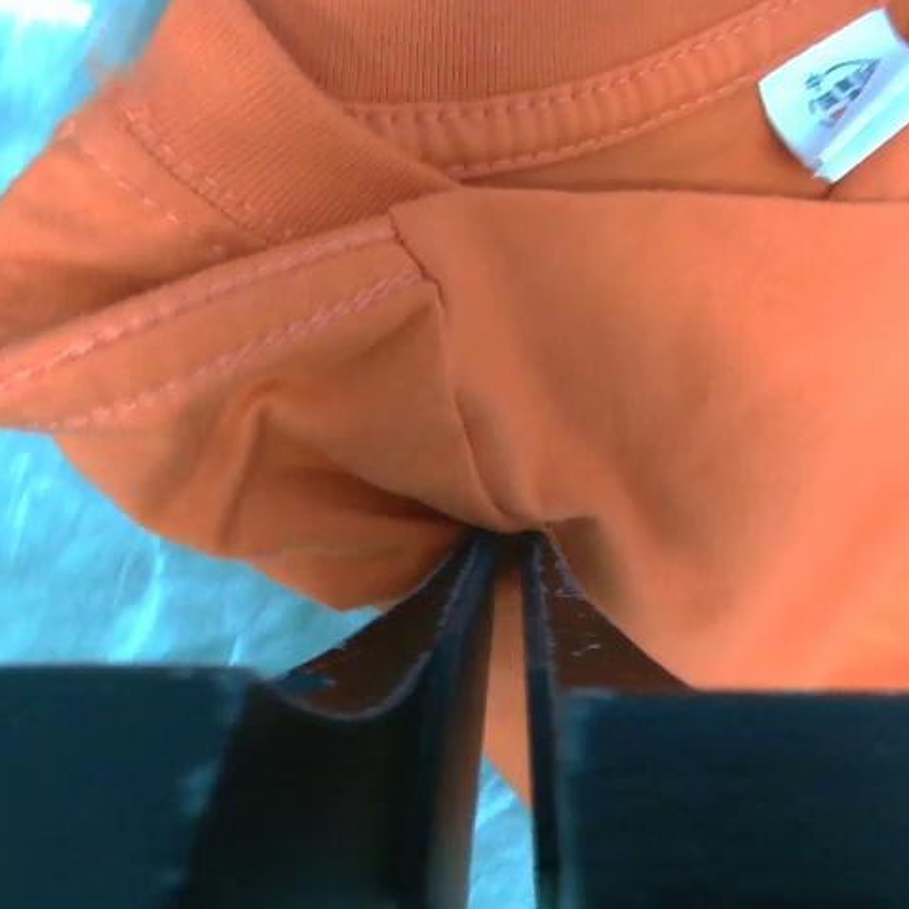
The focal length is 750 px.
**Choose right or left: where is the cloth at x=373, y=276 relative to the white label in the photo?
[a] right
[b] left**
[b]

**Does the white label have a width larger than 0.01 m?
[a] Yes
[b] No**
[a]

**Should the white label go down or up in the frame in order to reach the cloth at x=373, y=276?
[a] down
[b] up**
[a]

